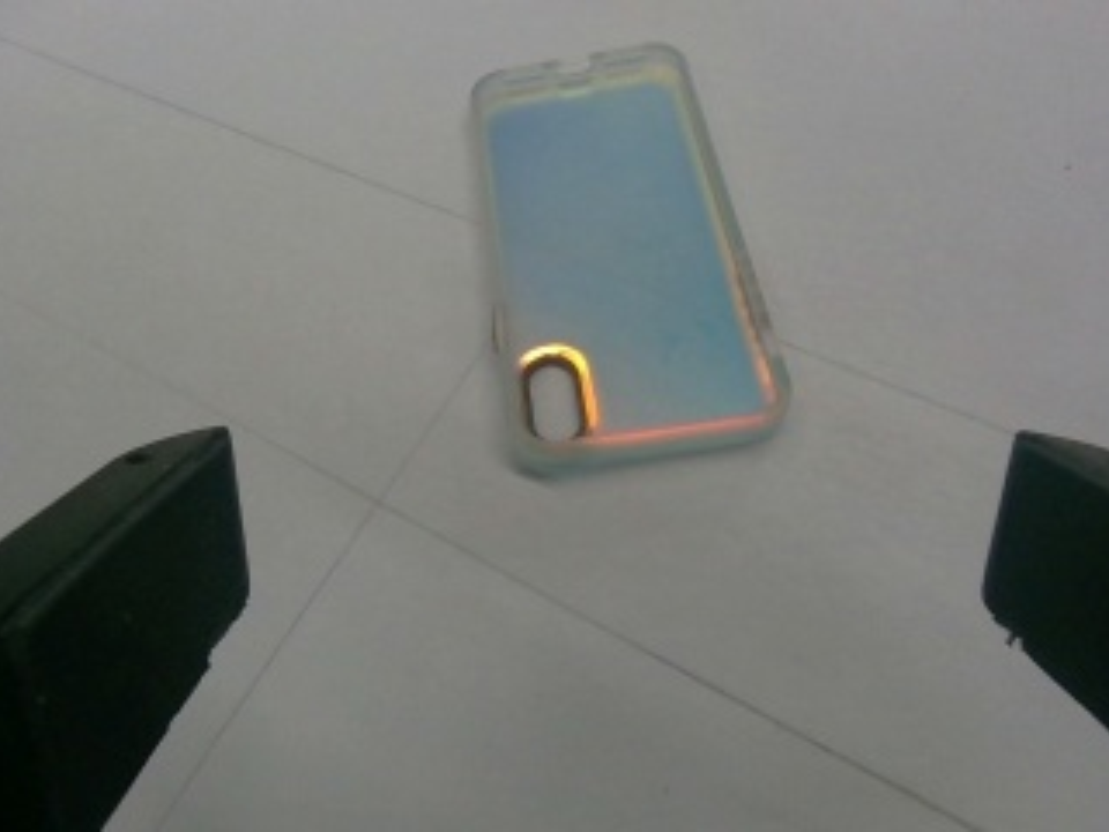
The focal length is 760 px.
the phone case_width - 3.1 inches
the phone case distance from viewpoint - 9.0 inches
